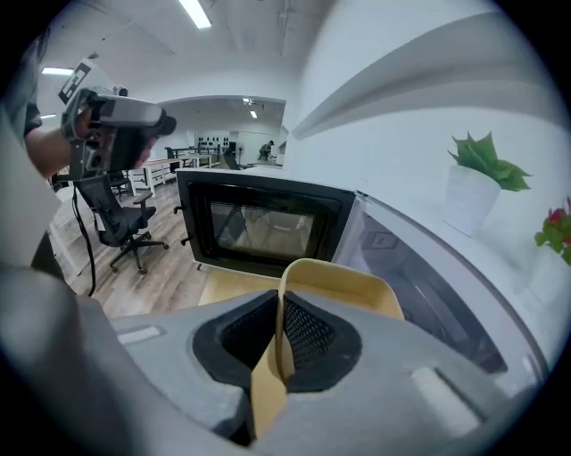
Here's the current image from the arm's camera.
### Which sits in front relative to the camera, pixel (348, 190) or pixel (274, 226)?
Pixel (348, 190)

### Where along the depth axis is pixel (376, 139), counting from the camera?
Approximately 51.2 centimetres

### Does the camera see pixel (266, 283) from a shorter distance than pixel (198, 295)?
Yes

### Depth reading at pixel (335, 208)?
Approximately 23.4 centimetres

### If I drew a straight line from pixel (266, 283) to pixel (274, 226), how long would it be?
Approximately 15.4 centimetres

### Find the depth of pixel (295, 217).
Approximately 25.9 centimetres

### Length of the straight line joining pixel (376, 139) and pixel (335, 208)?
Approximately 59.9 centimetres

